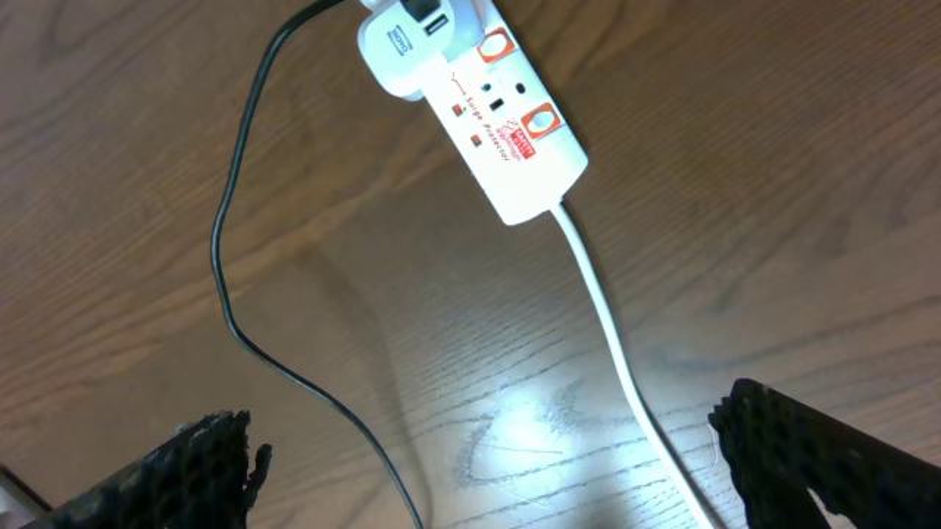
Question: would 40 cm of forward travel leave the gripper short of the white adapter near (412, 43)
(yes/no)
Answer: No

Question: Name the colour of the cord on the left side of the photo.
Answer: Black

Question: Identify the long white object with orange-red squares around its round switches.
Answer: A surge protector power strip

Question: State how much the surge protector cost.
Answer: Can't tell from the photo

